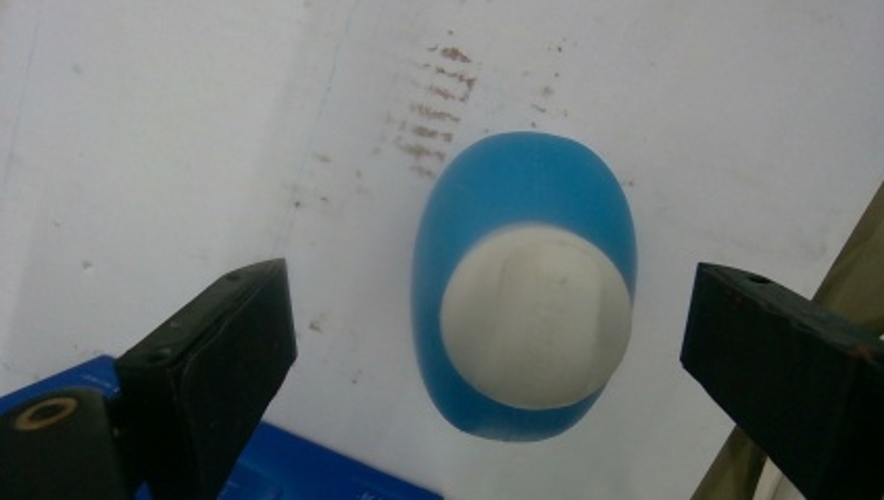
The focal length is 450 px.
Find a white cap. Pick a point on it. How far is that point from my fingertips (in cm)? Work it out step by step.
Where the fingertips would meet: at (480, 281), depth ≈ 11.4 cm
White cap: at (536, 313), depth ≈ 6.9 cm
Forward = object depth − fingertip depth = 6.9 − 11.4 = -4.5 cm
Right of the fingertips ≈ 0.5 cm
Down from the fingertips ≈ 0.2 cm
Straight-line distance = √(forward² + right² + down²) = √((-4.5)² + 0.5² + 0.2²) = 4.5 cm
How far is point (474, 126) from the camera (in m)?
0.249
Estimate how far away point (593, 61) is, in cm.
23.9
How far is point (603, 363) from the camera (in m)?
0.074
